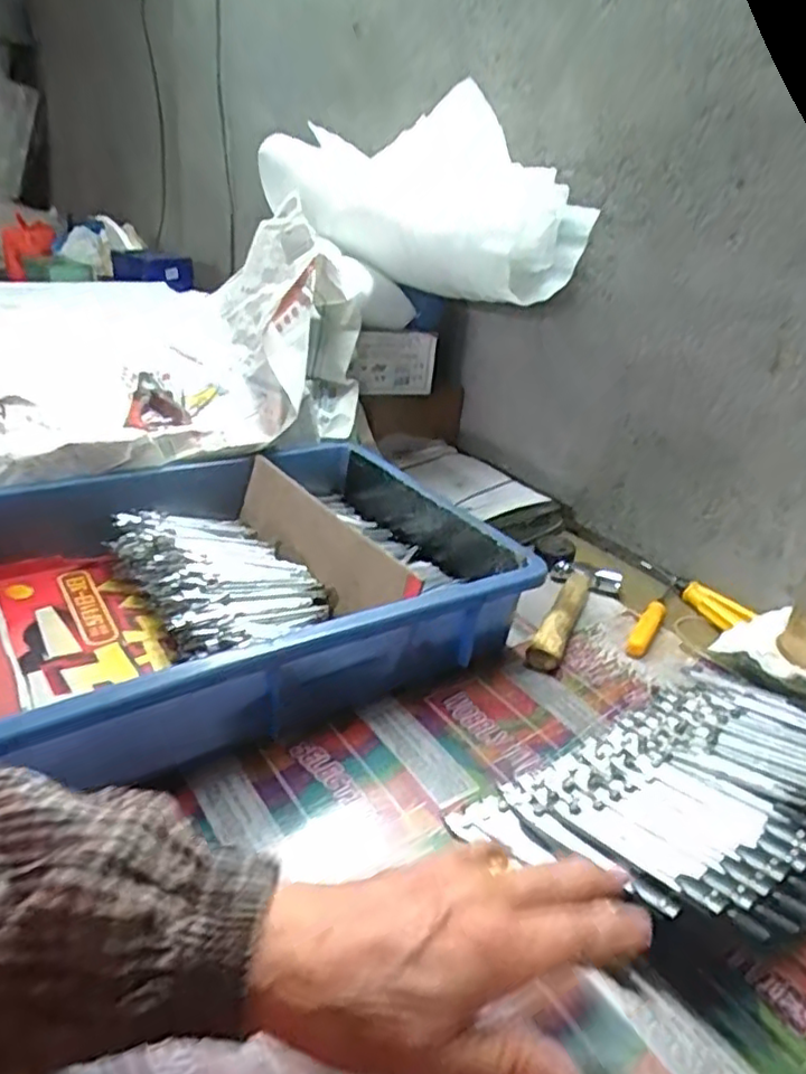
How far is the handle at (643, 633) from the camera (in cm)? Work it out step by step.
Opposite edges: (660, 601), (630, 657)
Real size: about 5.2 cm
Size in the image = sqrt((660 - 630)^2 + (657 - 601)^2) = 64 px
Focal length: about 700 px
Depth = focal length * real size / size in the image = 700 * 5.2 / 64 = 56.9 cm
